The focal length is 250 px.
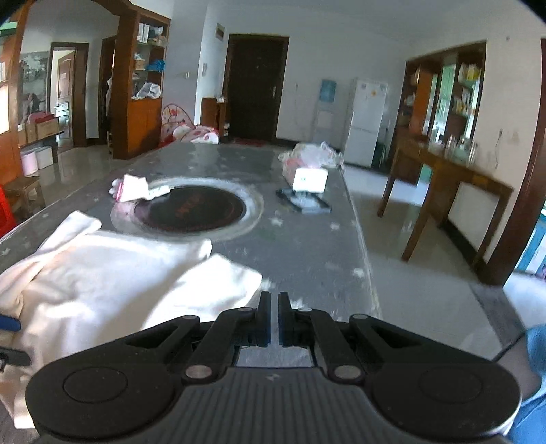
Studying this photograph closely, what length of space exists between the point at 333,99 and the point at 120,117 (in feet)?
10.885

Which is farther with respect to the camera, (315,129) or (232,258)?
(315,129)

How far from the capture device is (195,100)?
3276 mm

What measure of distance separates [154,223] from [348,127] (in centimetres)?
391.5

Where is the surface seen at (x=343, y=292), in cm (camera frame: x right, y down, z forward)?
(9.6, 7.6, 32.8)

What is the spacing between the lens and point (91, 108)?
3.289m

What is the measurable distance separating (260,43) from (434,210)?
151.71 inches

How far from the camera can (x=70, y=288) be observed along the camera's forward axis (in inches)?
9.63

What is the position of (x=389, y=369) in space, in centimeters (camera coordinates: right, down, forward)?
(3.0, 3.4, 5.4)

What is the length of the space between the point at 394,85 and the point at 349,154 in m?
1.610

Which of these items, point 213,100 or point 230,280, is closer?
point 230,280

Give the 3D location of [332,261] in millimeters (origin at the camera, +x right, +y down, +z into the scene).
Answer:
(93, 39, 388)

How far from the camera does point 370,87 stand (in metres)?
3.189

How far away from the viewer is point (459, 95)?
6.517ft

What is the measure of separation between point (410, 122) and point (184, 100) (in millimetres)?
3530

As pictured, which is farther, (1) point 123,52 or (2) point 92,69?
(2) point 92,69

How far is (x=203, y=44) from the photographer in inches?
113.06

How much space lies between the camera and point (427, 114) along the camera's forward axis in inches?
122.04

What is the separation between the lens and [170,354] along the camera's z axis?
0.062 m

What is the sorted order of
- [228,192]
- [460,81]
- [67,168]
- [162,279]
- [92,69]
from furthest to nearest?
[92,69], [67,168], [460,81], [228,192], [162,279]

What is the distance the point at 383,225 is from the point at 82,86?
206.90 inches

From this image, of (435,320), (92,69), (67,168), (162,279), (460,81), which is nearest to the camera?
(162,279)

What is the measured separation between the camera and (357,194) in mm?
2724
